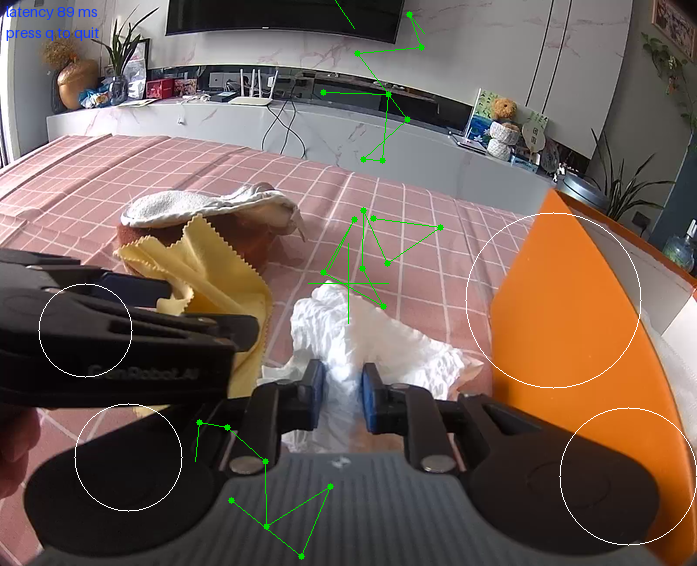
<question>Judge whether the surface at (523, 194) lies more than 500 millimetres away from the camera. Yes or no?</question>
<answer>yes</answer>
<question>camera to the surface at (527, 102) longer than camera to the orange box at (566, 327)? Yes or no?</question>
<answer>yes</answer>
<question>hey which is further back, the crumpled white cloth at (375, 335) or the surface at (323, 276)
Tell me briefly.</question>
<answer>It's the surface at (323, 276).</answer>
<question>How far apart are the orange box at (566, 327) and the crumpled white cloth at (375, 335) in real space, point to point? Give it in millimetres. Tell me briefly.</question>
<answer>90 millimetres</answer>
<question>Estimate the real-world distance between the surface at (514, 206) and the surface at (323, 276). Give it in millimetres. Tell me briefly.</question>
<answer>Around 1381 millimetres, point to point.</answer>
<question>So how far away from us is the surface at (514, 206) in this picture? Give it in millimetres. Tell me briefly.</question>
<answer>Estimated at 1309 millimetres.</answer>
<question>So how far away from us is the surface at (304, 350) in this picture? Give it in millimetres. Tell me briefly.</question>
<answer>133 millimetres or so.</answer>
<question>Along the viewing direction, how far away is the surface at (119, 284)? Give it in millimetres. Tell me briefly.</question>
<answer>The depth is 146 millimetres.</answer>
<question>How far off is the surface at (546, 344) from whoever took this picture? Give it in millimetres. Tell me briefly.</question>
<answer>It's 139 millimetres away.</answer>
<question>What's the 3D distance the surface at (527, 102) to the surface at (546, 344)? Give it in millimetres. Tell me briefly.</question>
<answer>About 1612 millimetres.</answer>
